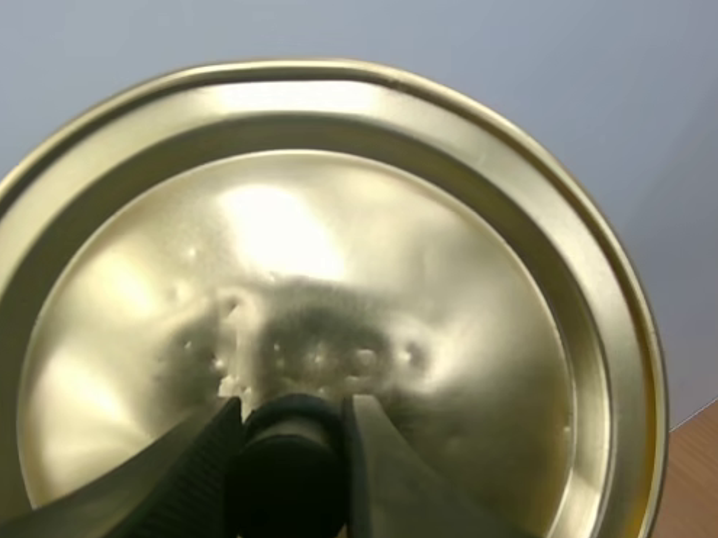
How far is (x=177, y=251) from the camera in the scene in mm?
149

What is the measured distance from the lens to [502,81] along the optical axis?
317 mm

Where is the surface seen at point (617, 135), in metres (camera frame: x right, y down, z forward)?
(0.166, -0.086, 0.364)

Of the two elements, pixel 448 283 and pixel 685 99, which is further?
pixel 685 99

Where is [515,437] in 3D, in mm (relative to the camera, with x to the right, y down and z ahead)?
(43, 47, 155)

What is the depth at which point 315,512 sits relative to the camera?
0.108 m

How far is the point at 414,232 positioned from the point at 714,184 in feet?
1.218

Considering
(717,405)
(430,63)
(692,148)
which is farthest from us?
(717,405)

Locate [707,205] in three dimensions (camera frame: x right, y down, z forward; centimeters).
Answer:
(26.5, -4.9, 42.9)

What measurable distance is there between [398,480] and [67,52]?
244 millimetres

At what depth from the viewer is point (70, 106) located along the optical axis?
0.253 meters

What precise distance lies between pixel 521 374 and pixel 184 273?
95 mm

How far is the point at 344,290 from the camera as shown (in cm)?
15.1

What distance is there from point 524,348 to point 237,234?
0.276 ft

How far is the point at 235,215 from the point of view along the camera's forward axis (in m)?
0.150

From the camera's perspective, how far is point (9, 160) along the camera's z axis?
25.4 centimetres

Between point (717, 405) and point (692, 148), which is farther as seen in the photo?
point (717, 405)

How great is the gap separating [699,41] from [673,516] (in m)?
0.424

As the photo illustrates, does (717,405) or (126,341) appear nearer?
(126,341)

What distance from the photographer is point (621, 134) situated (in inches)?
14.38

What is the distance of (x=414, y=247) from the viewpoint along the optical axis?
0.152m

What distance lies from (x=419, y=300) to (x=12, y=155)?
0.690 ft

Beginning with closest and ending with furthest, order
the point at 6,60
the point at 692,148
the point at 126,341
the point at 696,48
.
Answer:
the point at 126,341 → the point at 6,60 → the point at 696,48 → the point at 692,148
